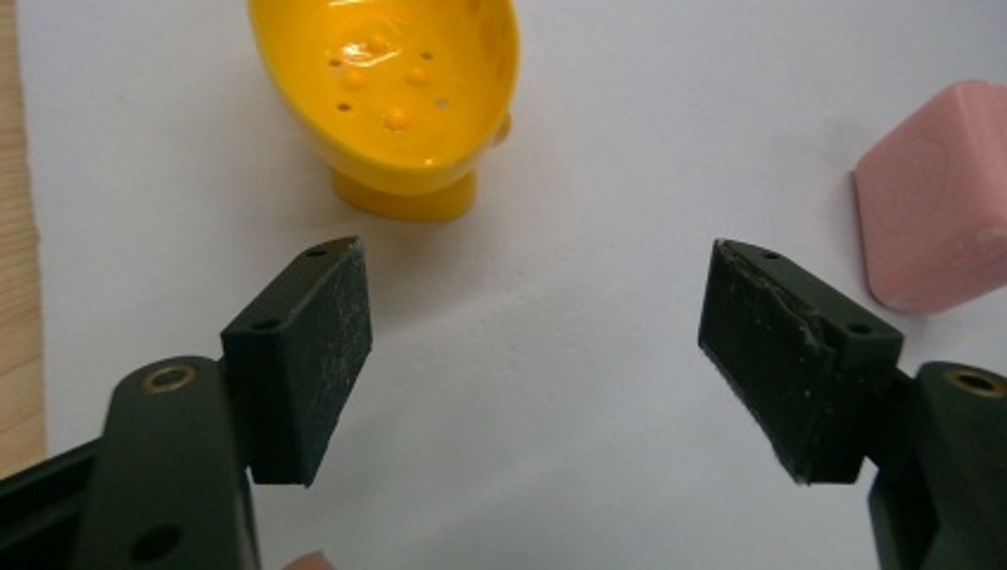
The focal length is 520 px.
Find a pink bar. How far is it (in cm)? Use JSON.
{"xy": [936, 203], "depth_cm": 17.5}
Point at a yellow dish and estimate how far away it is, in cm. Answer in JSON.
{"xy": [393, 81], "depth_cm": 17.3}
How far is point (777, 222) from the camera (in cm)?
20.6
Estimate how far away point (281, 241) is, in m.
0.166
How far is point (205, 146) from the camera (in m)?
0.178
